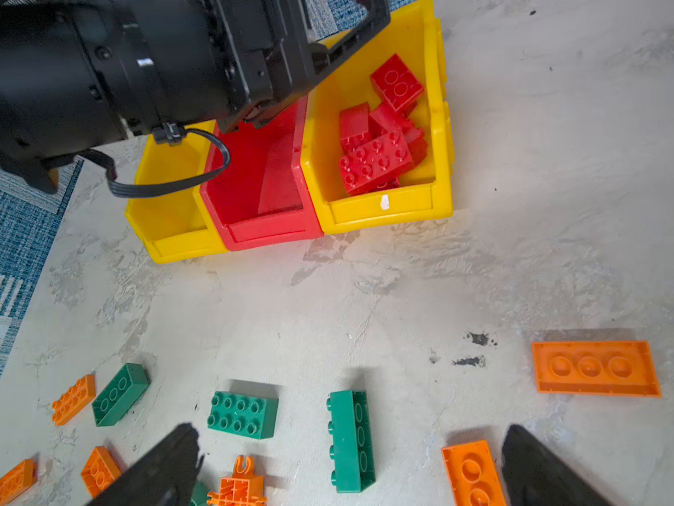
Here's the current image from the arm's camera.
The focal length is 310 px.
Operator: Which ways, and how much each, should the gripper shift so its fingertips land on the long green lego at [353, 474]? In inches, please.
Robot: Right: 0.2 in, down: 5.1 in, forward: 2.9 in.
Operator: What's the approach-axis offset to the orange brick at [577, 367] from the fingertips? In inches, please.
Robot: 3.6 in.
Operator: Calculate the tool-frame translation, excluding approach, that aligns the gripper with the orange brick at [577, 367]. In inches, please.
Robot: Right: 6.0 in, down: 2.2 in.
